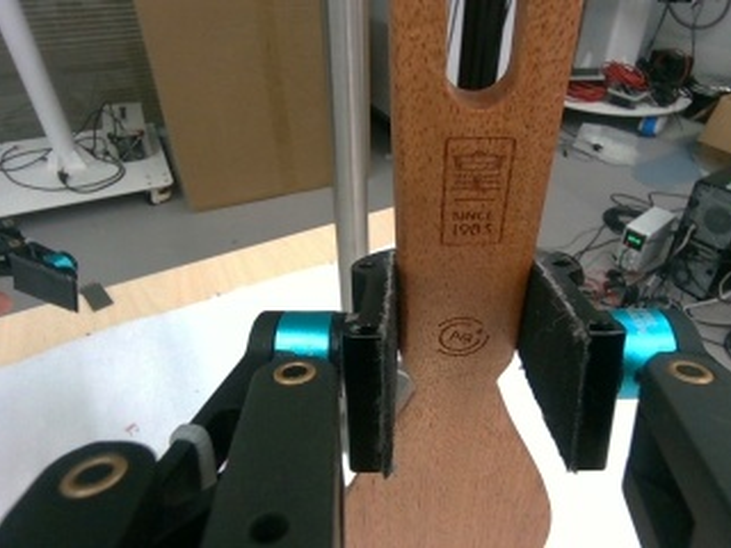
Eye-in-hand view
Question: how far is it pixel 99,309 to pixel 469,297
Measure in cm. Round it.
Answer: 54 cm

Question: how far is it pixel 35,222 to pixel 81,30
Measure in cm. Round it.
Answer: 83 cm

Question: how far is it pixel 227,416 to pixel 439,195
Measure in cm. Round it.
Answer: 5 cm

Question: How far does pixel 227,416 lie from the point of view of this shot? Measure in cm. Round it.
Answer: 7 cm

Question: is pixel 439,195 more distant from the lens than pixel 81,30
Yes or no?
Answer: no

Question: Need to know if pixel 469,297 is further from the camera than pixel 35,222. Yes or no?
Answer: no

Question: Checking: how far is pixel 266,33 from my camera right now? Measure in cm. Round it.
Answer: 164 cm

